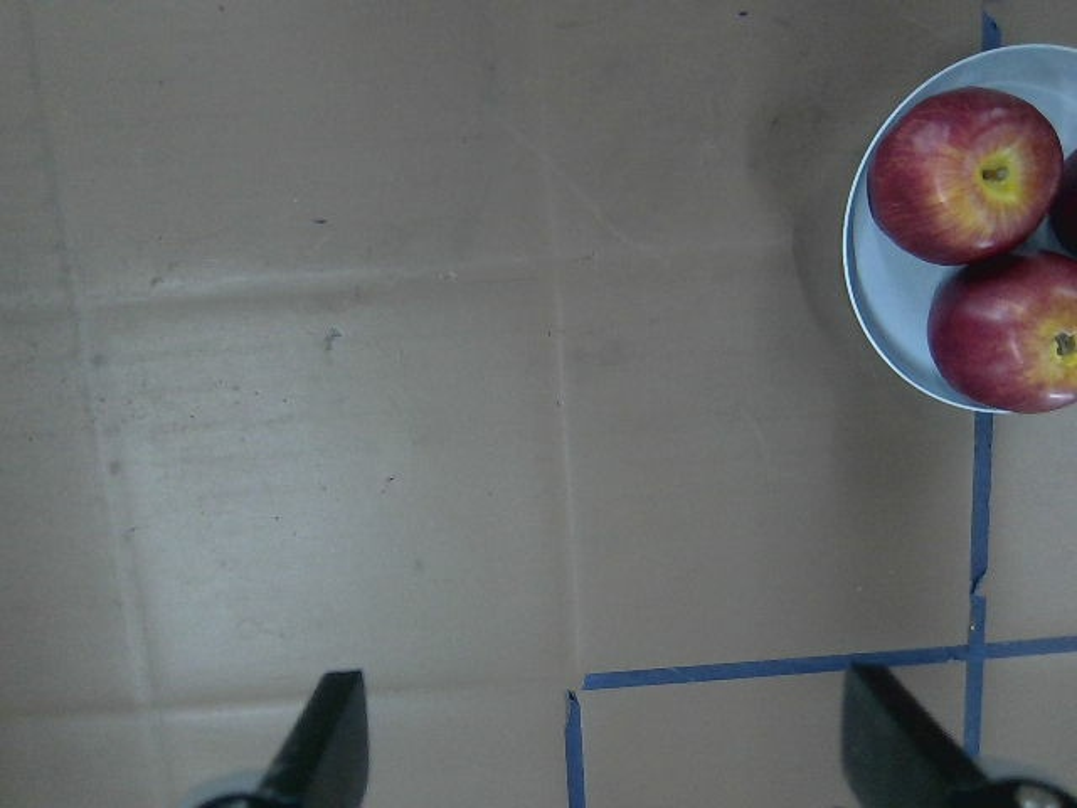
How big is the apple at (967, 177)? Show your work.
Real span ≈ 7.7 cm
Endpoints: (904, 114), (1027, 237)
Span in pixels = √((1027 − 904)² + (237 − 114)²) = 174 px
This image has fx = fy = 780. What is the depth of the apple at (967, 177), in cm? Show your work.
Depth = focal length × real span ÷ span in pixels = 780 × 7.7 ÷ 174 = 34.5 cm
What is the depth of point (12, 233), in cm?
40.2
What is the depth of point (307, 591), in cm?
43.8
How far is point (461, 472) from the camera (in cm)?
42.9
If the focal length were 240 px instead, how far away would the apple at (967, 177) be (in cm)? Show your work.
Depth = focal length × real span ÷ span in pixels = 240 × 7.7 ÷ 174 = 10.6 cm
